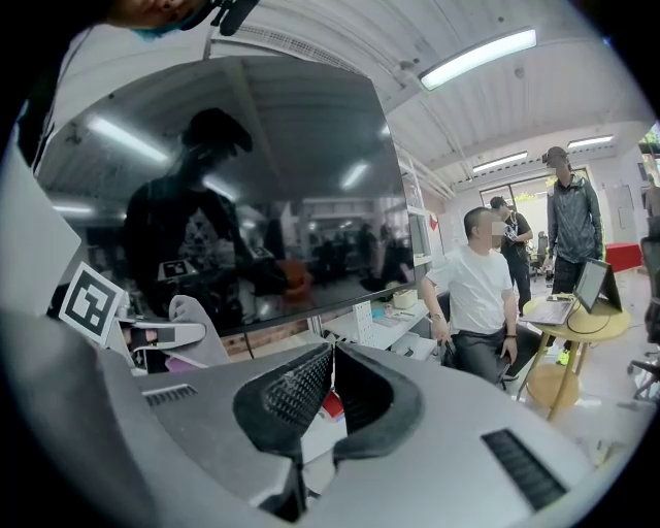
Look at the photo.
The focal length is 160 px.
The distance between the lens and the point at (x=223, y=273) is 0.7 ft.
The distance from the camera to the point at (x=410, y=291) comes out to 4.6 ft.
The point at (x=422, y=343) appears at a camera distance of 4.7 ft.
The camera is separated from the point at (x=332, y=305) by 1.0 ft.
From the lens, the point at (x=437, y=138) is about 6.9 ft away.
As the crow flies, the point at (x=223, y=273) to the point at (x=332, y=305) is 0.7 ft.
From the lens, the point at (x=282, y=303) is about 0.9 ft away.
Measured from the camera, the point at (x=426, y=165) is 9.9 ft away.
